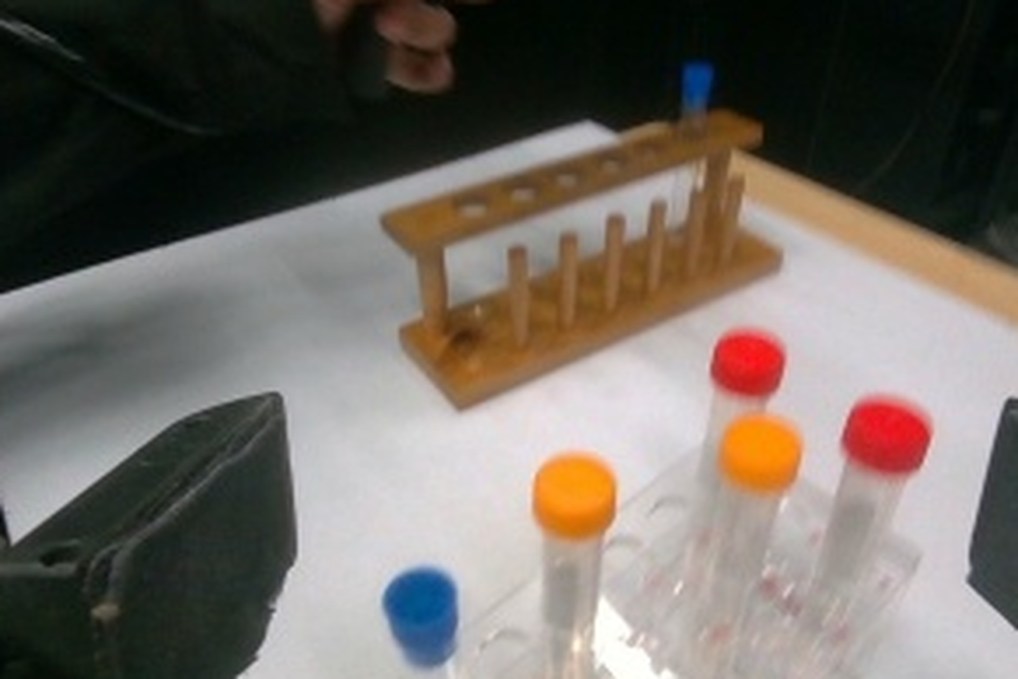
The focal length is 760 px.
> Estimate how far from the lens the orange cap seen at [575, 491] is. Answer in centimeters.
18.8 centimeters
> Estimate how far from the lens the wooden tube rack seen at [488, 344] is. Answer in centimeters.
41.3 centimeters
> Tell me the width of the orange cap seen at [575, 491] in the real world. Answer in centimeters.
2.0 centimeters
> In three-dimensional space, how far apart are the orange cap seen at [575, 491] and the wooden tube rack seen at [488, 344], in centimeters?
23.4 centimeters
